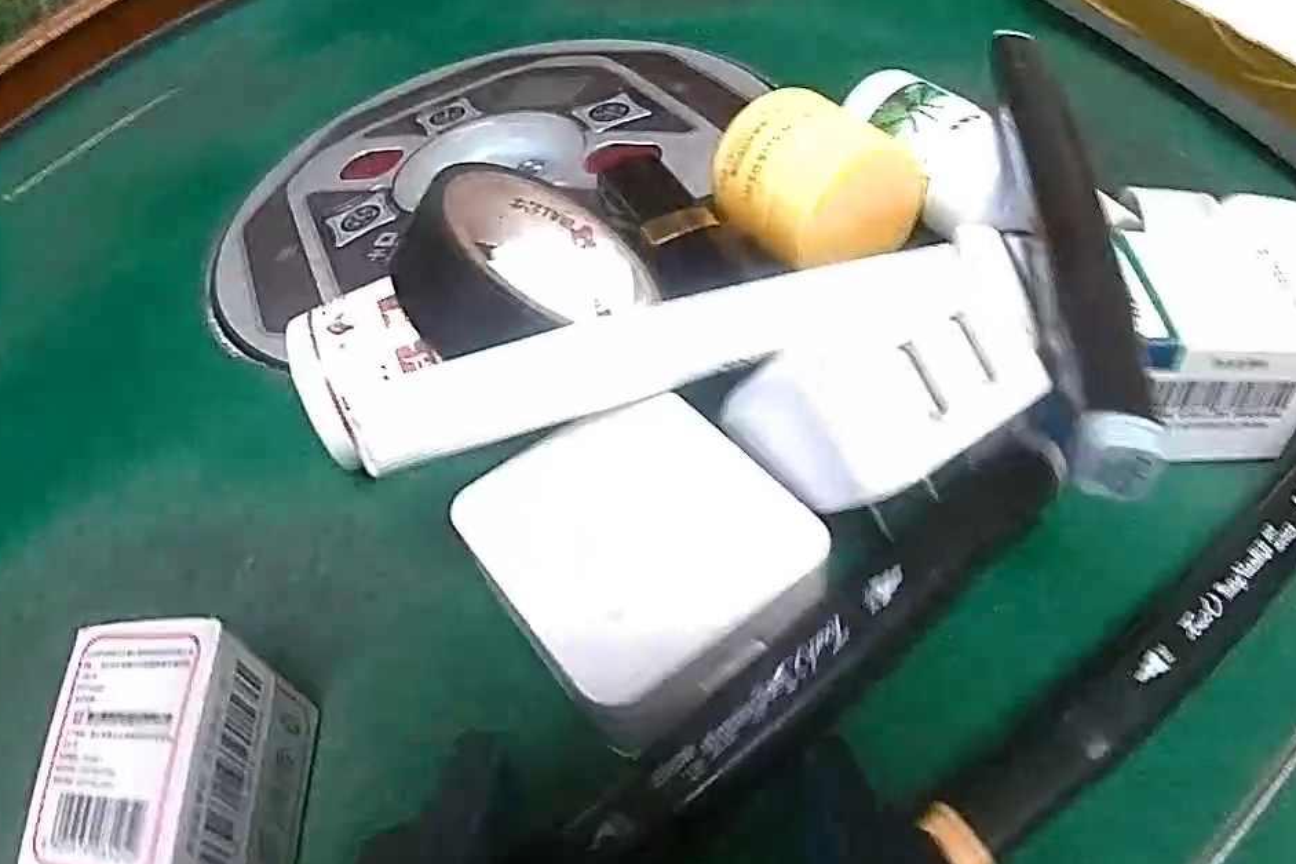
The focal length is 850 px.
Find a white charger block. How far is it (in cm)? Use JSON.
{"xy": [635, 540], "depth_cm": 12.9}
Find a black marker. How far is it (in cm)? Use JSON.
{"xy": [1194, 622], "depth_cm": 12.3}
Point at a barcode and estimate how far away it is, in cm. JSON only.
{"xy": [237, 733], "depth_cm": 12.1}
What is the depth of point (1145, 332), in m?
0.13
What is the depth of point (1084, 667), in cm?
13.7
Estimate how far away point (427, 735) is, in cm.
14.6
